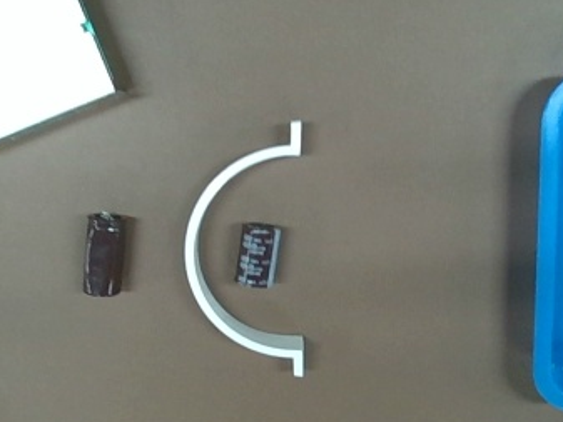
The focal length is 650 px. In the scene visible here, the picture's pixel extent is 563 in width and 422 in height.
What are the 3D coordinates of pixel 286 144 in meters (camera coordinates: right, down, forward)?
(0.004, -0.052, 0.507)

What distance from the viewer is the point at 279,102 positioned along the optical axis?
1.647 ft

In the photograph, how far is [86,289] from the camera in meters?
0.500

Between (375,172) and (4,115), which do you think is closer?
(4,115)

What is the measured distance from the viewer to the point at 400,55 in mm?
497

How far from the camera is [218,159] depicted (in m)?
0.508

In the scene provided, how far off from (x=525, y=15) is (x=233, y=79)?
0.225 metres

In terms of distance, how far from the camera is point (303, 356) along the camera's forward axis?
519 millimetres

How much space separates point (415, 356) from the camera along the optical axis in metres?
0.531

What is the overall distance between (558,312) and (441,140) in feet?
0.561

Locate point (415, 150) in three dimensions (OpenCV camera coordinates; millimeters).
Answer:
(104, -46, 507)

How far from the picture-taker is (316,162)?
508mm

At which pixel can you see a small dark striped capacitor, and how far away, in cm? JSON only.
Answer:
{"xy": [258, 256], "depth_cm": 49.1}

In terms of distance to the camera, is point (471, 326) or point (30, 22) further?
point (471, 326)

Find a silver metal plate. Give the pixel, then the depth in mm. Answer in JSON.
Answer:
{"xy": [9, 55], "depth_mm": 459}

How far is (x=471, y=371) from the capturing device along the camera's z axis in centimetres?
53.3

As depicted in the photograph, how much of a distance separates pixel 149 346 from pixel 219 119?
0.639 ft

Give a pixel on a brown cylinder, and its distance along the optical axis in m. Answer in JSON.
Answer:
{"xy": [102, 256], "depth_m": 0.494}

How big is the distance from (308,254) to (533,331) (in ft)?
0.643

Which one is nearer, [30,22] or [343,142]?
[30,22]
